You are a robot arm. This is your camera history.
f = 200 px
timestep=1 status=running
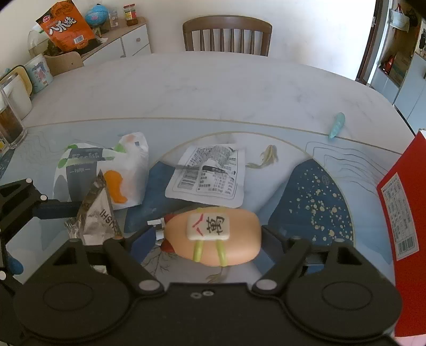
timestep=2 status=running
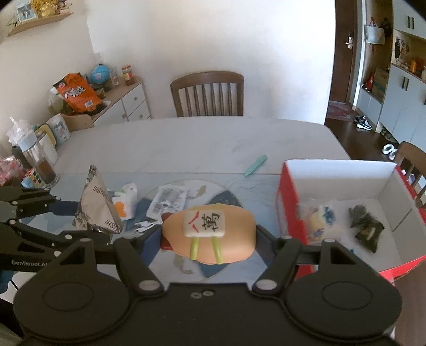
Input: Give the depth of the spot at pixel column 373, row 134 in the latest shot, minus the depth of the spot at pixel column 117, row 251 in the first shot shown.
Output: 170.6cm.
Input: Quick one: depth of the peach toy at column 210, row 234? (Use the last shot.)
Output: 11.6cm.
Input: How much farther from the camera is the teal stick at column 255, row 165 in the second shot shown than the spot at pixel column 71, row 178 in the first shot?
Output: 29.5cm.
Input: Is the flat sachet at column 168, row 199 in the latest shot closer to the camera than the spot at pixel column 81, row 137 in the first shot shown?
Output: No.
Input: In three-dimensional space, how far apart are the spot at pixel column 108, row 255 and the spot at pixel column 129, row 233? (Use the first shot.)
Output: 10.8cm.
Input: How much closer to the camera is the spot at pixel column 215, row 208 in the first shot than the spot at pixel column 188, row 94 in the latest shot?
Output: 100.2cm.
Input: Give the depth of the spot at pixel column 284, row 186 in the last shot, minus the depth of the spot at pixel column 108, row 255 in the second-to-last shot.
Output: 23.8cm.
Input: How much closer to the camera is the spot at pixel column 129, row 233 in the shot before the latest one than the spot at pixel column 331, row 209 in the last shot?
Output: 11.8cm.
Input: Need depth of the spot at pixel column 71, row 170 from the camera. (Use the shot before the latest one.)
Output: 16.6cm.
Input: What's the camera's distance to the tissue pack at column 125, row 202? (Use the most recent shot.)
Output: 37.1cm.
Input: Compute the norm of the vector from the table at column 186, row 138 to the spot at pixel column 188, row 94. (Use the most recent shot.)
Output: 69.8cm.
